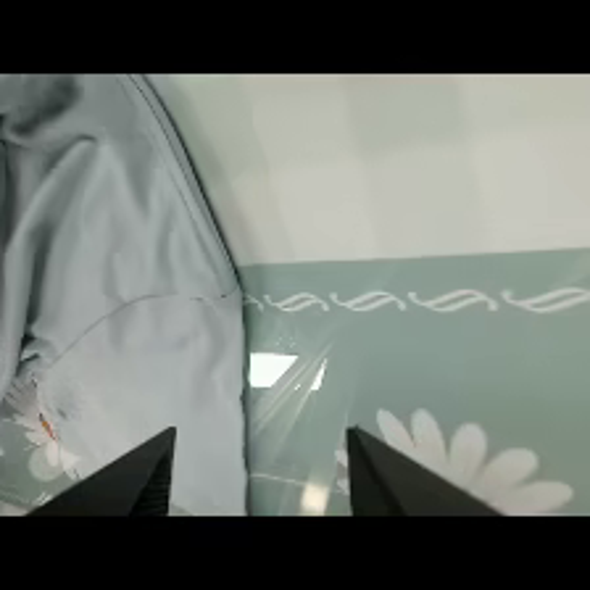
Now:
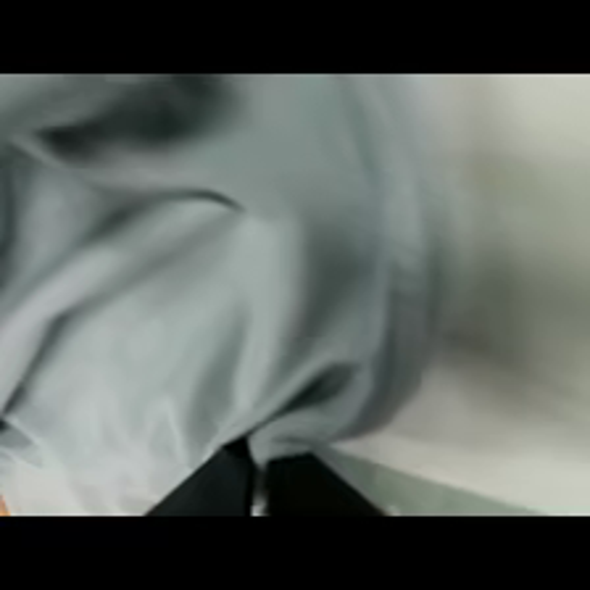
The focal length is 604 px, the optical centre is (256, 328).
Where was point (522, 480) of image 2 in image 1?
[260, 238]
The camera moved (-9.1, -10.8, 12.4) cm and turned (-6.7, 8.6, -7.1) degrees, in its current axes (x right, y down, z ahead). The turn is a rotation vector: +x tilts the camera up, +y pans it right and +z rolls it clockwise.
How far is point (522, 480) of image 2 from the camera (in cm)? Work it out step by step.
Same point in image 1: (260, 238)
Lens distortion: small
With the camera's turn undone = (260, 238) rotated by (6.7, -8.6, 7.1) degrees = (184, 159)
Disparity in x = 184 − 522 = -338 px
Pixels from centre = 184 − 256 = -72 px
Depth = (focal length × move right − pixels from centre × move ahead) ÷ disparity = (604 × (-9.1) − (-72) × 12.4) ÷ (-338) = (-5496.4 − (-892.8)) ÷ (-338) = -4603.6 ÷ (-338) = 13.6 cm
